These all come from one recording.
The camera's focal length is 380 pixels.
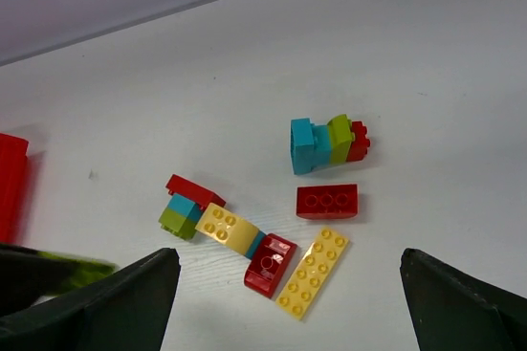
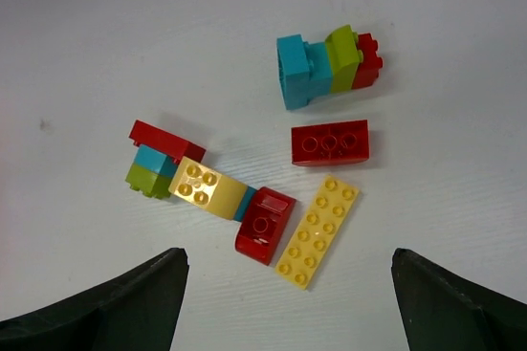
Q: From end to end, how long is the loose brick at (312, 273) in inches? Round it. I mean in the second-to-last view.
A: Best guess, 4 in.
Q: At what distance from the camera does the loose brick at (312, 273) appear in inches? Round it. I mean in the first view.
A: Maybe 15 in.
